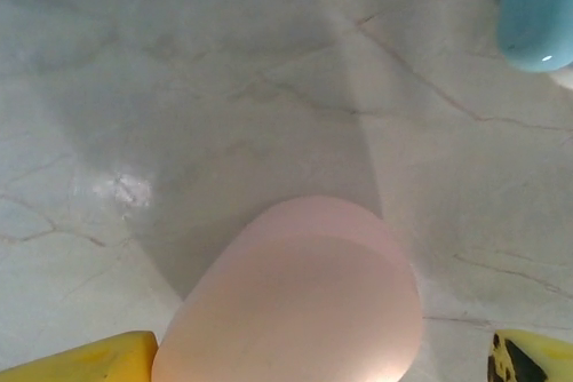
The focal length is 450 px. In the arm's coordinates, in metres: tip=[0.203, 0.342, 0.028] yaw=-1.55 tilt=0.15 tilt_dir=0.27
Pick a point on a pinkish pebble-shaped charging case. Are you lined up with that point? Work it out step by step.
Pinkish pebble-shaped charging case: at (293, 326)
Going straight down, the gripper lands at: (323, 354)
Gap right in the image ≈ -0.005 m
Gap up in the image ≈ 0.013 m
Image right, in the arm's axes = (cos(yaw), sin(yaw)) = (cos(-1.55), sin(-1.55)) = (0.021, -1.000)
Image up, in the arm's axes = (-sin(yaw), cos(yaw)) = (1.000, 0.021)
Move = gap right · image right + gap up · image up = -0.005 · (0.021, -1.000) + 0.013 · (1.000, 0.021) = (0.013, 0.005) m
New position = tip + move = (0.203, 0.342) + (0.013, 0.005) = (0.216, 0.347) m
Length of the move = √(0.013² + 0.005²) = 0.014 m
Lined up (within 0.02 m)? 0.014 < 0.02, so yes
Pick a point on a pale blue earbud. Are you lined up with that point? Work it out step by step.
Pale blue earbud: at (552, 6)
Going straight down, the gripper lands at: (323, 354)
Gap right in the image ≈ 0.037 m
Gap up in the image ≈ 0.066 m
Image right, in the arm's axes = (cos(yaw), sin(yaw)) = (cos(-1.55), sin(-1.55)) = (0.021, -1.000)
Image up, in the arm's axes = (-sin(yaw), cos(yaw)) = (1.000, 0.021)
Move = gap right · image right + gap up · image up = 0.037 · (0.021, -1.000) + 0.066 · (1.000, 0.021) = (0.067, -0.036) m
New position = tip + move = (0.203, 0.342) + (0.067, -0.036) = (0.270, 0.306) m
Length of the move = √(0.067² + (-0.036)²) = 0.076 m
Lined up (within 0.02 m)? 0.076 ≥ 0.02, so no
